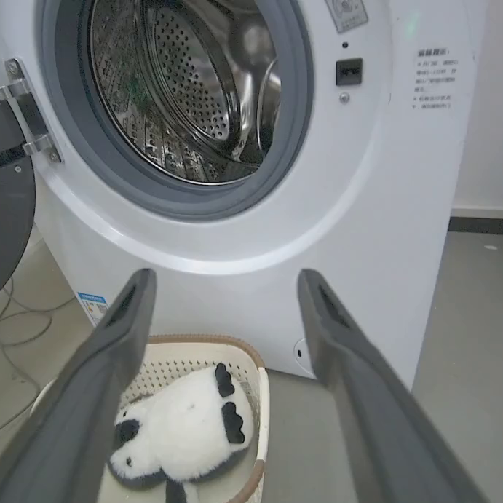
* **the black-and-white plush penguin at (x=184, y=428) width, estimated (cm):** 20.2
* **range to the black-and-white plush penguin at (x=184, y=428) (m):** 0.463
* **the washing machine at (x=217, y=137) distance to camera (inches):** 31.5
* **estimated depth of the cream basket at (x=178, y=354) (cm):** 55.9
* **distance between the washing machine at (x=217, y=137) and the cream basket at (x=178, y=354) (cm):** 48.7
